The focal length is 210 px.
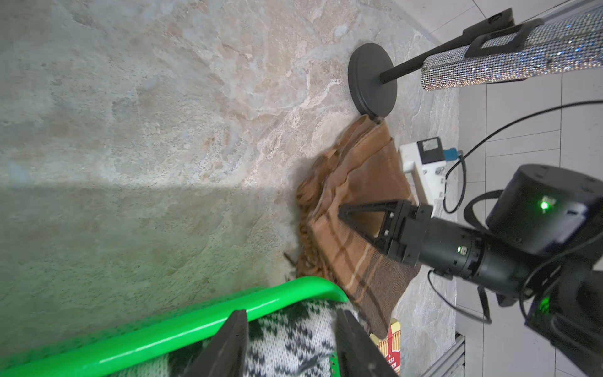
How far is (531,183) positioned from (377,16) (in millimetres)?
336

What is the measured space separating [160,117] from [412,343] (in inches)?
22.42

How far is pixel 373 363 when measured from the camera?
0.061 meters

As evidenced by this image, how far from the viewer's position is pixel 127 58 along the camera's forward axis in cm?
17.6

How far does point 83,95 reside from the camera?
0.528ft

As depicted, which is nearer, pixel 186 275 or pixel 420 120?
pixel 186 275

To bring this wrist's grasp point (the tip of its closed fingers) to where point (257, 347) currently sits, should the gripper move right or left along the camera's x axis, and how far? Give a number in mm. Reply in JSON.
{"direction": "left", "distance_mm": 25}

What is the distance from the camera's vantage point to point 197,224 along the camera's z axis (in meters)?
0.206

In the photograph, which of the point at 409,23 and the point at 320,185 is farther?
the point at 409,23

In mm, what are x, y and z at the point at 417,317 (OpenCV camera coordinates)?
(261, 250, 451)

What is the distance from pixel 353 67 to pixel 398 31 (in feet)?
0.588

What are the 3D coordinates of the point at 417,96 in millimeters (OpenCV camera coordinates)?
(256, -191, 443)

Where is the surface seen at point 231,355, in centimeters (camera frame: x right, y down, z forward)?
(-2.2, 5.1, 7.0)

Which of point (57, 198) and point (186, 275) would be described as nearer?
point (57, 198)

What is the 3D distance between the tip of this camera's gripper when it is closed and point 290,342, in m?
0.067

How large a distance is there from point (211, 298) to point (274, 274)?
71 mm

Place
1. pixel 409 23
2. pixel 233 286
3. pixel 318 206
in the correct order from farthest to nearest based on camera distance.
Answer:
pixel 409 23 > pixel 318 206 > pixel 233 286

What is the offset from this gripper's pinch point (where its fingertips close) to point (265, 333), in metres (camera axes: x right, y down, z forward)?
(-0.021, 0.038, 0.047)

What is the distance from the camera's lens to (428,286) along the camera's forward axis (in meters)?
0.478

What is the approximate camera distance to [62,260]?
0.156m

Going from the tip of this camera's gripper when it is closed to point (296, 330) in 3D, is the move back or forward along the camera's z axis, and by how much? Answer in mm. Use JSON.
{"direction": "forward", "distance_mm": 55}

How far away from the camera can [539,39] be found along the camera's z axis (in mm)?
190

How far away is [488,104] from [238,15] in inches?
25.81

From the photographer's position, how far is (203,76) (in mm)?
208

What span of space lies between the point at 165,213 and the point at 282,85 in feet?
0.608

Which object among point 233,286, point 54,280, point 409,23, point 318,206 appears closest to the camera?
point 54,280

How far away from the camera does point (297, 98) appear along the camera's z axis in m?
0.271
